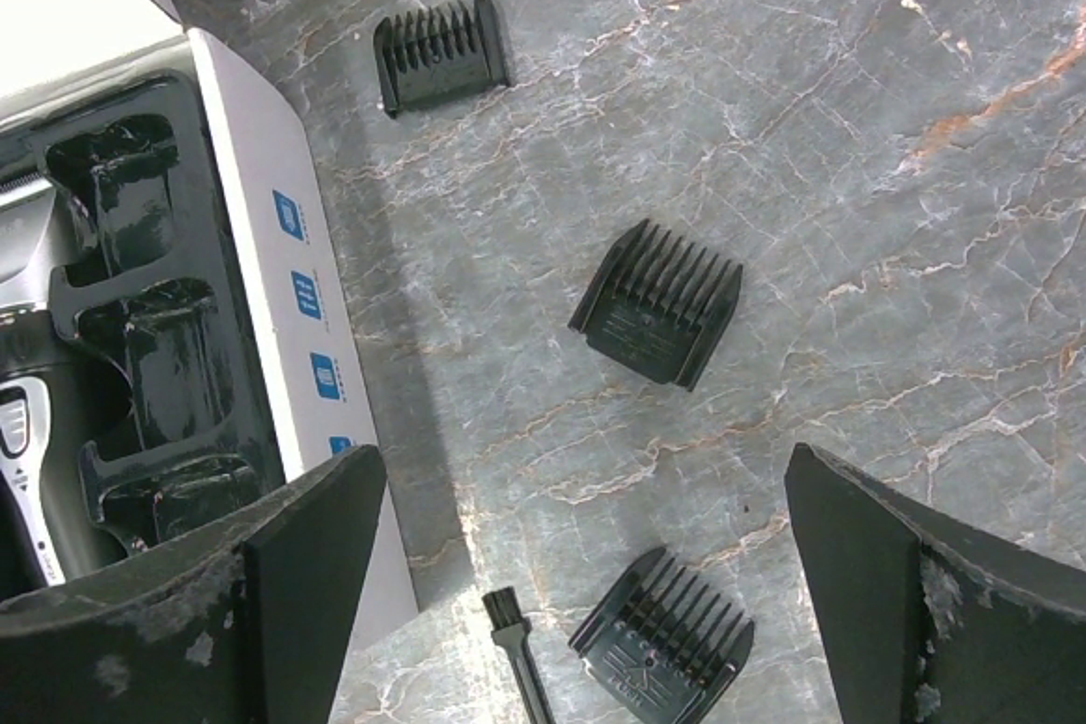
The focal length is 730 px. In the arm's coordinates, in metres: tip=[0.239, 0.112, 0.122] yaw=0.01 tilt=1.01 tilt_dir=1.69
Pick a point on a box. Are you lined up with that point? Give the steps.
Box: at (88, 21)
Spot straight below the gripper: (642, 465)
Error right in the picture ≈ -0.170 m
Error up in the picture ≈ 0.143 m
Picture right, in the arm's axes = (cos(yaw), sin(yaw)) = (cos(0.01), sin(0.01)) = (1.000, 0.010)
Picture up, in the arm's axes = (-sin(yaw), cos(yaw)) = (-0.010, 1.000)
Move = error right × picture right + error up × picture up = -0.170 × (1.000, 0.010) + 0.143 × (-0.010, 1.000) = (-0.171, 0.141) m
Target = tip + move = (0.239, 0.112) + (-0.171, 0.141) = (0.068, 0.253) m
Distance to move = √((-0.171)² + 0.141²) = 0.222 m
Lined up (within 0.02 m)? 0.222 ≥ 0.02, so no
